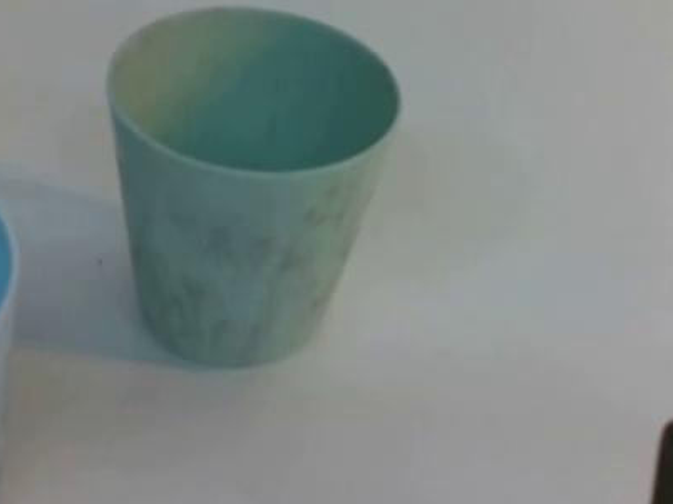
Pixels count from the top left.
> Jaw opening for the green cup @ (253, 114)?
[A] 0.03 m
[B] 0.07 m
[B] 0.07 m
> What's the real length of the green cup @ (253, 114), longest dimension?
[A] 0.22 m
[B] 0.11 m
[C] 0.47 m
[B] 0.11 m
